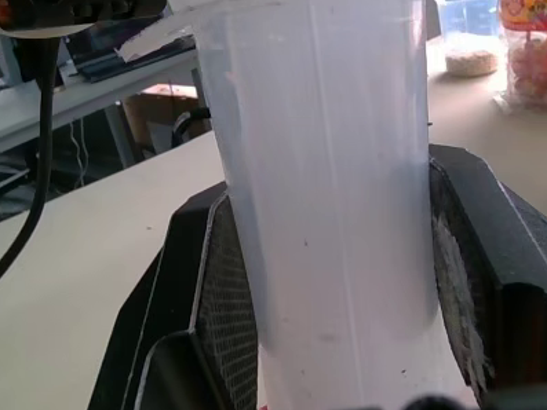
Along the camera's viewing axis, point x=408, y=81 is 7.5 centimetres out.
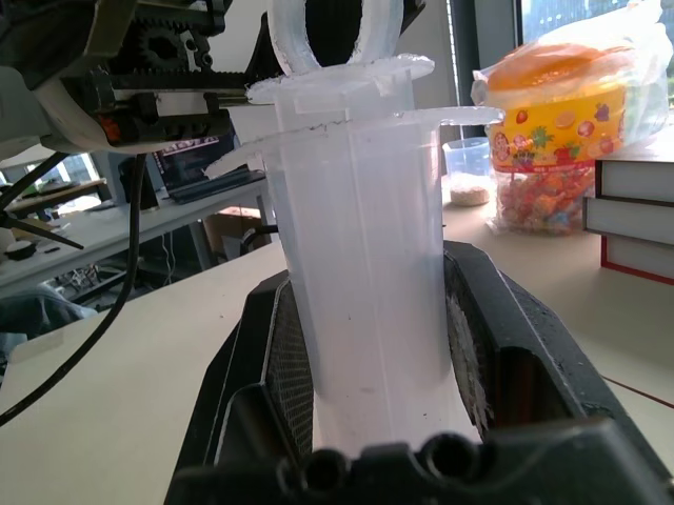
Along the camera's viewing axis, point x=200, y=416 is 6.0 centimetres out.
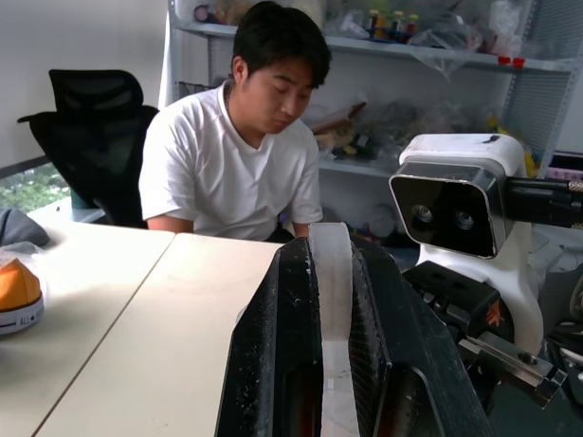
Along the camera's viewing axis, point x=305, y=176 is 101.7 centimetres out.
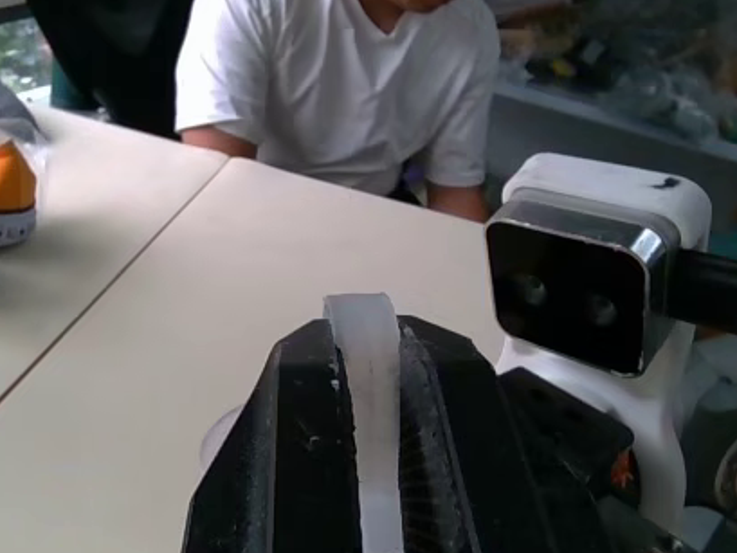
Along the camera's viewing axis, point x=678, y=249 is 16.3 centimetres out.
